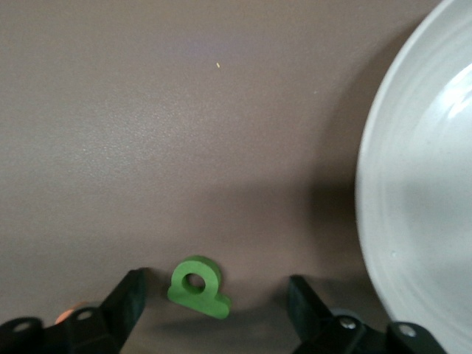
How would you describe where the beige plate near (420, 184) is, relative to the fingers, on all three gripper axes in centimetres? Roughly is fine. Leave out the unit. Use signs: + is right and down and forward. -> (+10, -6, -3)
